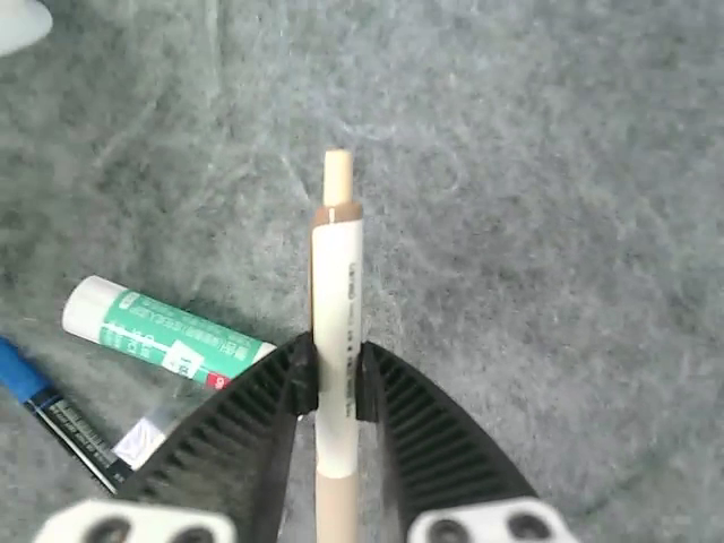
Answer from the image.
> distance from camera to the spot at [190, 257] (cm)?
about 17.9 cm
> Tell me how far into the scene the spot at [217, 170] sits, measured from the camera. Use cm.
about 17.6 cm
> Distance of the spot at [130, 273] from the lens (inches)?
about 7.1 in
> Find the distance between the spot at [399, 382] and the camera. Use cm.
about 11.3 cm
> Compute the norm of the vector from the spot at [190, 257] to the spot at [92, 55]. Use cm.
about 7.6 cm
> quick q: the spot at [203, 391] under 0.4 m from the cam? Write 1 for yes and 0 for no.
1
